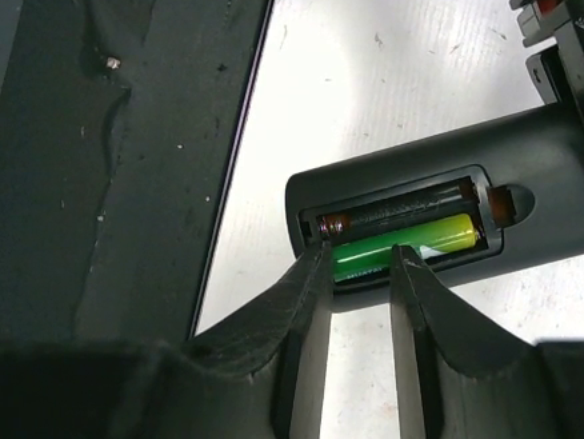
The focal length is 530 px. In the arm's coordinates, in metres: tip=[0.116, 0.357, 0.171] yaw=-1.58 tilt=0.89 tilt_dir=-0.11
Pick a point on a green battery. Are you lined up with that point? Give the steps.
Green battery: at (451, 234)
Where the gripper would land if lowered vertically: (360, 257)
Offset right in the image: about 0.025 m
Offset up in the image: about 0.007 m
Image right, in the arm's axes = (cos(yaw), sin(yaw)) = (cos(-1.58), sin(-1.58)) = (-0.009, -1.000)
Image up, in the arm's axes = (-sin(yaw), cos(yaw)) = (1.000, -0.009)
Move = offset right * image right + offset up * image up = 0.025 * (-0.009, -1.000) + 0.007 * (1.000, -0.009) = (0.007, -0.025) m
Goal = tip + move = (0.116, 0.357) + (0.007, -0.025) = (0.123, 0.332) m
Distance to move = sqrt(0.007^2 + (-0.025)^2) = 0.026 m
Lined up (within 0.02 m)? 0.026 >= 0.02, so no
